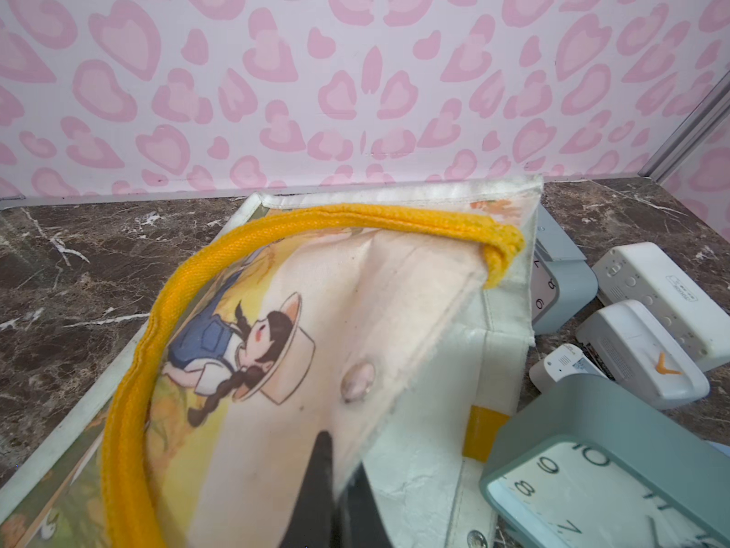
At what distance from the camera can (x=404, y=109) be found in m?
0.48

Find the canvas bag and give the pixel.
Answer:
(385,284)

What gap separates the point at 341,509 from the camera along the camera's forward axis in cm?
6.5

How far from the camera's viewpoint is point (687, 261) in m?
0.51

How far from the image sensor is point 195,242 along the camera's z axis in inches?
15.93

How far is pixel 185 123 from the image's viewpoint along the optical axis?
1.360 feet

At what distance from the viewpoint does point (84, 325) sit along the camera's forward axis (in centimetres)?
31.6

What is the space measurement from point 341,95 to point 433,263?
0.41m

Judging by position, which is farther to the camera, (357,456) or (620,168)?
(620,168)

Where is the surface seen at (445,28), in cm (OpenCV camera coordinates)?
(10.2, -30.1, 41.2)

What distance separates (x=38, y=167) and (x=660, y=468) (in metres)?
0.70

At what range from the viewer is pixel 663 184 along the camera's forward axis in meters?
0.69

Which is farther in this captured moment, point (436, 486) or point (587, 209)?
point (587, 209)

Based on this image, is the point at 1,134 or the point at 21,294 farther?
the point at 1,134

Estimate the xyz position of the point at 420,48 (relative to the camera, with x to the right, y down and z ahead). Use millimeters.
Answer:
(73, -285, 422)

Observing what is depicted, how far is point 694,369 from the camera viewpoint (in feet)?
1.04

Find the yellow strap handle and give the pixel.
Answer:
[171, 303]

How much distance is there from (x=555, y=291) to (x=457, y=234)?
26.2 cm

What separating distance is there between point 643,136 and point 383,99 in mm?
515
